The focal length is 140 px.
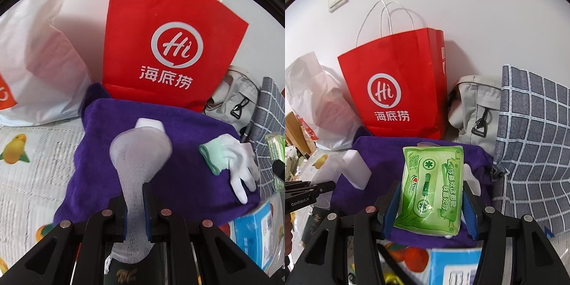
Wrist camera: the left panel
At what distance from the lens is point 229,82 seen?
24.8 cm

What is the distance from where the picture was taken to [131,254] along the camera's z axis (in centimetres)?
8.4

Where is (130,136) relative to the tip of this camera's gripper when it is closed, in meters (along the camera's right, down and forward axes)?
(-0.005, -0.051, 0.016)

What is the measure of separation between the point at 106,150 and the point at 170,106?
0.497 feet

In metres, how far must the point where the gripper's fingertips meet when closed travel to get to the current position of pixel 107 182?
0.052

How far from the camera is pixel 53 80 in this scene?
142 millimetres

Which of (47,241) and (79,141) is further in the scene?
(79,141)

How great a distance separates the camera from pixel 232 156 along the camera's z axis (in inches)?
9.11

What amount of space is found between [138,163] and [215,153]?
0.188 m

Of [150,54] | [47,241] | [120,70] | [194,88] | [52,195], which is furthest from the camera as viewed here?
[194,88]

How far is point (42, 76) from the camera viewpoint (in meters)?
0.121

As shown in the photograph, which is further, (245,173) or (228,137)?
(228,137)

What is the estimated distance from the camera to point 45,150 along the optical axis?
18.2cm

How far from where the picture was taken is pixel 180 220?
0.065m

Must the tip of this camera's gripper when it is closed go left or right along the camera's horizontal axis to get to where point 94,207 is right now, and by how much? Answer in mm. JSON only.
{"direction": "left", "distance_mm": 47}

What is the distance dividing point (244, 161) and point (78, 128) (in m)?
0.315

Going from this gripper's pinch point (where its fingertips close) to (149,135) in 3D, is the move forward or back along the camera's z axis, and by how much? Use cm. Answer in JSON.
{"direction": "forward", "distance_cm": 2.0}

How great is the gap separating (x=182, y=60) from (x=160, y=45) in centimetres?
4.5

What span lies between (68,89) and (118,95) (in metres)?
0.098

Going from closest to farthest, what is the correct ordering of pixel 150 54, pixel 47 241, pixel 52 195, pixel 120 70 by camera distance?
pixel 47 241
pixel 52 195
pixel 150 54
pixel 120 70

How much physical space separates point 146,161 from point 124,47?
0.175 metres

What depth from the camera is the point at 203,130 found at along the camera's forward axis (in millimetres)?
276

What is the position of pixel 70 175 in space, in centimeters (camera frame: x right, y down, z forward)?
(-10.5, 4.7, 17.3)

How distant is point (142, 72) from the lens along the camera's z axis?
0.695ft

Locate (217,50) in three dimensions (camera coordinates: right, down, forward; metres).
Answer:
(0.130, -0.159, 0.164)

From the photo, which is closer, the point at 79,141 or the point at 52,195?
the point at 52,195

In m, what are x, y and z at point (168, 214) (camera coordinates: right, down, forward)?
(0.016, 0.043, 0.072)
